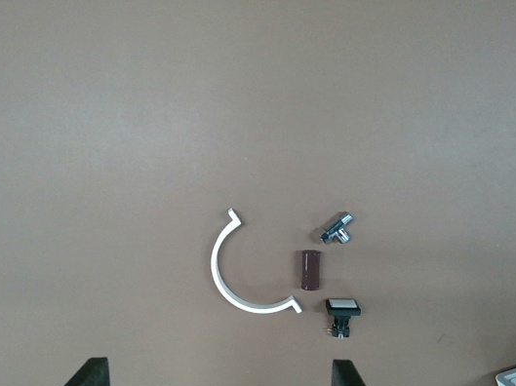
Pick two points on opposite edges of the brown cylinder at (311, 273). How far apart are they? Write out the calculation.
Physical span: about 6.4 cm
Edge pixels: (311, 250), (311, 289)
Apparent span = 289 - 250 = 39 px
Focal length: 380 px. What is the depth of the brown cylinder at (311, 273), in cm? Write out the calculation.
Distance from the camera = focal length * physical span / apparent span = 380 * 6.4 / 39 = 62.4 cm
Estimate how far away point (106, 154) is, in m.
0.602
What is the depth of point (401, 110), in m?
0.578
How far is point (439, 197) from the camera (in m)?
0.596
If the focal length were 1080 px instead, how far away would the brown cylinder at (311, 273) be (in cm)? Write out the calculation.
Distance from the camera = focal length * physical span / apparent span = 1080 * 6.4 / 39 = 177.2 cm
